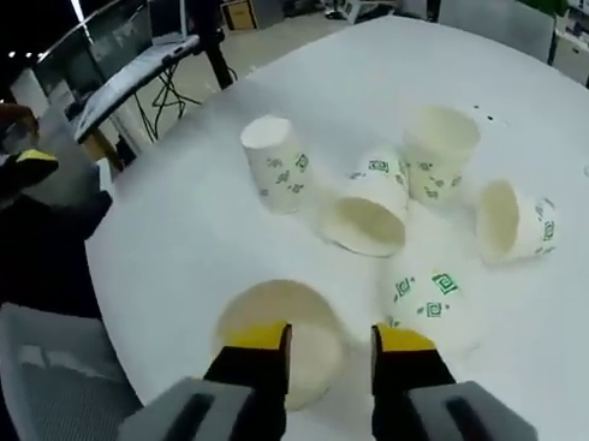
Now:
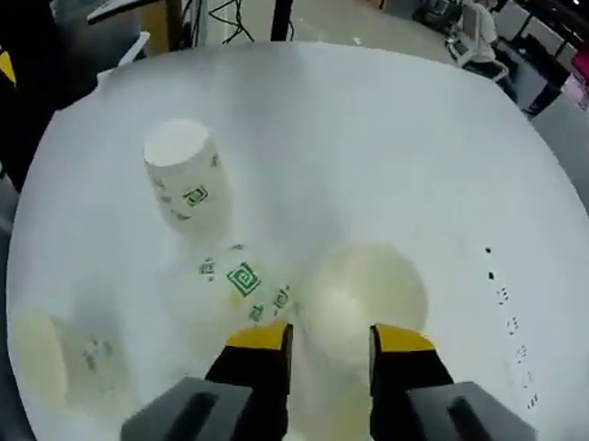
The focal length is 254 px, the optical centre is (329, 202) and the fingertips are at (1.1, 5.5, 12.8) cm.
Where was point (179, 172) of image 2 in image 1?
[285, 146]
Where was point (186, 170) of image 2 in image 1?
[288, 143]
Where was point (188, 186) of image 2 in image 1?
[296, 154]
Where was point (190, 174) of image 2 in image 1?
[292, 145]
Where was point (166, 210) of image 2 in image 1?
[280, 194]
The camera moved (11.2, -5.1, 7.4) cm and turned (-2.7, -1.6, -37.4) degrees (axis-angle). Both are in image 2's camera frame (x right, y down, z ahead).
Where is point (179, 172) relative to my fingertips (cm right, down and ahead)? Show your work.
Same point in image 1: (285, 146)
Lens distortion: too large to triangulate
Depth ≈ 14.8 cm
Right of the camera ≈ -10.0 cm
Down from the camera ≈ -2.0 cm
Offset = (right, down, depth) - fingertips = (-10.0, -2.0, 14.8) - (1.1, 5.5, 12.8) = (-11.1, -7.5, 2.0) cm
Between the fingers? no
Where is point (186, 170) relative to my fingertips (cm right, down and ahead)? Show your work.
Same point in image 1: (288, 143)
Lens distortion: too large to triangulate
Depth ≈ 15.0 cm
Right of the camera ≈ -9.5 cm
Down from the camera ≈ -2.1 cm
Offset = (right, down, depth) - fingertips = (-9.5, -2.1, 15.0) - (1.1, 5.5, 12.8) = (-10.6, -7.6, 2.2) cm
Between the fingers? no
